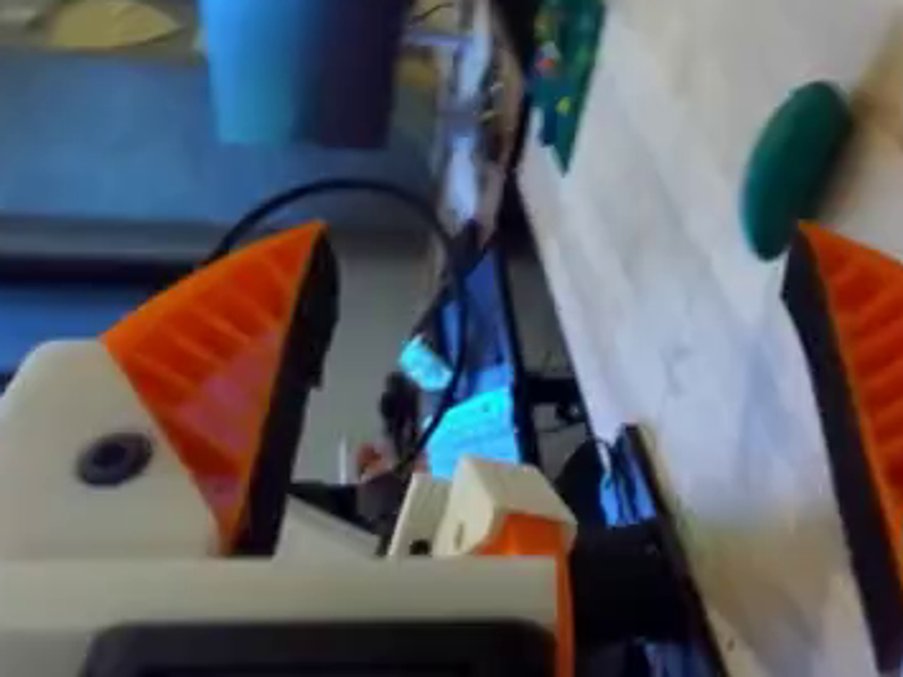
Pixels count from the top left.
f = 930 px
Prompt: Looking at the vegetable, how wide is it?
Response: 1.5 inches

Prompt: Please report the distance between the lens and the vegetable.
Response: 16.1 inches

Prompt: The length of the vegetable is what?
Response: 3.3 inches

